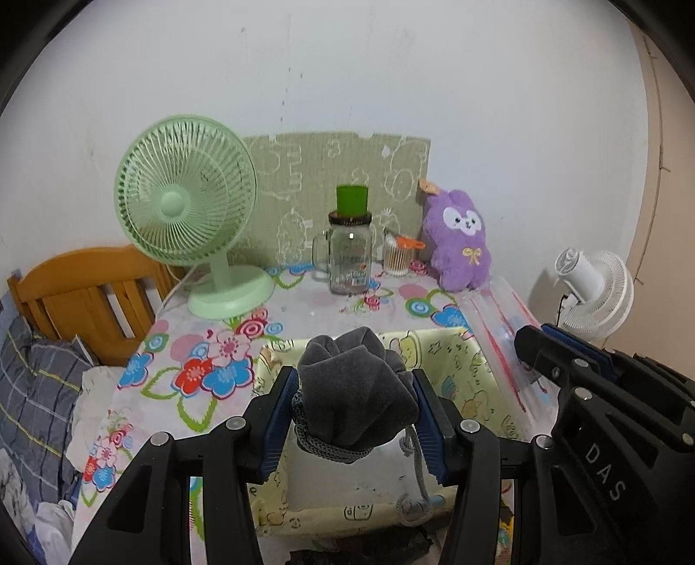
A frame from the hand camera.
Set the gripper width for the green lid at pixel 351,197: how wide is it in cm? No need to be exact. approx. 5cm
